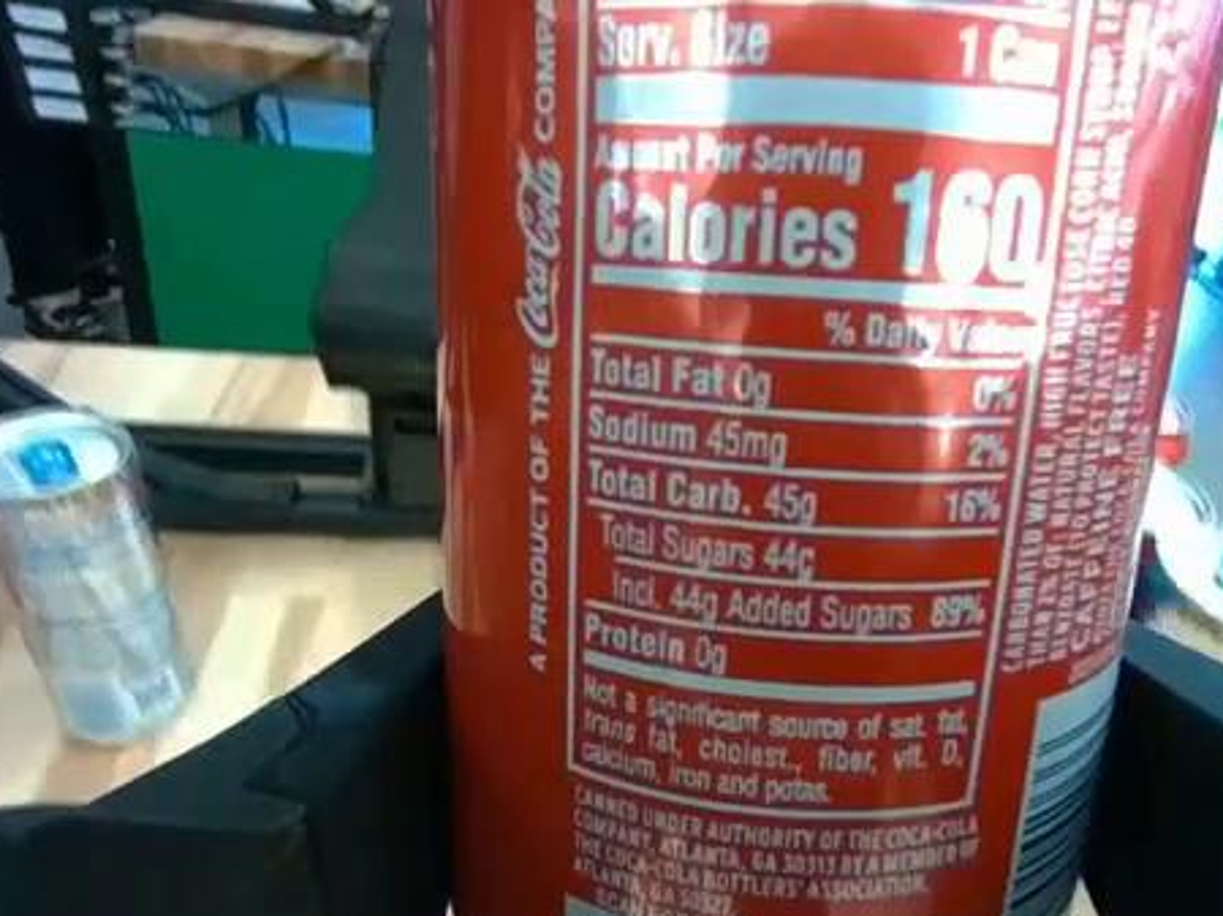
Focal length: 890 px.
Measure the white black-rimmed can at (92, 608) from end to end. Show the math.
Actual size ≈ 13.9 cm
Edge pixels: (26, 410), (135, 738)
Size in pixels = √((135 - 26)² + (738 - 410)²) = 346 px
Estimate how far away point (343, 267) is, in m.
0.404
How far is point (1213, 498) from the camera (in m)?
2.224
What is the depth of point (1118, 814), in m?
0.084
